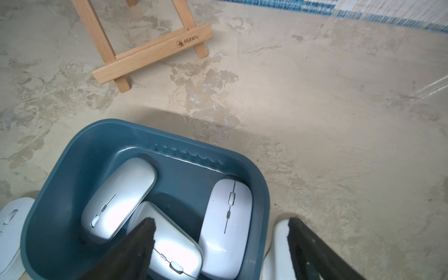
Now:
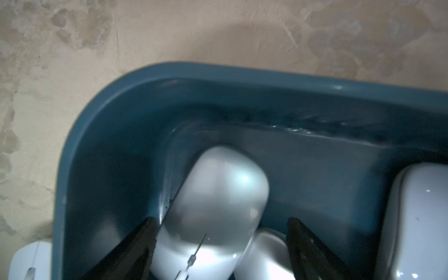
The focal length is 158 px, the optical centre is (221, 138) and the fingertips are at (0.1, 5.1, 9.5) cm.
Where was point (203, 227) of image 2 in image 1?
[114, 191]
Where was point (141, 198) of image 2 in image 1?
[92, 180]
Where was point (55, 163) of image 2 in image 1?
[57, 159]
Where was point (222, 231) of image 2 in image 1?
[122, 194]
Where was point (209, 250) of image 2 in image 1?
[112, 203]
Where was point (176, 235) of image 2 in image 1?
[100, 194]
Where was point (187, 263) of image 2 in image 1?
[101, 210]
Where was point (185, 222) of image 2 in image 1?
[107, 188]
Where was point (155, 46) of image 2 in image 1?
[127, 114]
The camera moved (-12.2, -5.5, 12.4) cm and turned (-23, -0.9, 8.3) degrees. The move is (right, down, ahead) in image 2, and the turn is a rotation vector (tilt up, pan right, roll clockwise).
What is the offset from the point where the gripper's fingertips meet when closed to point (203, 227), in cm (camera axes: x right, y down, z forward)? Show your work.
Same point in image 1: (114, 191)
Lens distortion: small
Corrected for the turn = (114, 191) rotated by (23, 0.9, -8.3) degrees = (128, 139)
Shift in y = 139 - 227 = -88 px
Pixels from centre = 139 - 138 = 1 px
Depth = (focal length × move down - pixels from centre × move ahead) / shift = (158 × (-5.5) - 1 × 12.4) / (-88) = (-869 - 12.4) / (-88) = -881.4 / (-88) = 10.0 cm
Right of the camera ≈ -1.2 cm
Down from the camera ≈ 5.2 cm
Offset = (right, down, depth) - fingertips = (-1.2, 5.2, 10.0) - (0.1, 5.1, 9.5) = (-1.3, 0.1, 0.5) cm
Between the fingers? yes
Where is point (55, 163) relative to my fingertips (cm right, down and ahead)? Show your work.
Same point in image 1: (57, 159)
Lens distortion: small
Corrected for the turn = (57, 159) rotated by (23, 0.9, -8.3) degrees = (62, 118)
Shift in y = 118 - 163 = -45 px
Pixels from centre = 118 - 138 = -20 px
Depth = (focal length × move down - pixels from centre × move ahead) / shift = (158 × (-5.5) - (-20) × 12.4) / (-45) = (-869 - (-248)) / (-45) = -621 / (-45) = 13.8 cm
Right of the camera = (x - centre x) × depth / focal length = (55 - 221) × 13.8 / 158 = -14.5 cm
Down from the camera = (y - centre y) × depth / focal length = (163 - 138) × 13.8 / 158 = 2.2 cm
Offset = (right, down, depth) - fingertips = (-14.5, 2.2, 13.8) - (0.1, 5.1, 9.5) = (-14.6, -2.9, 4.3) cm
Between the fingers? no
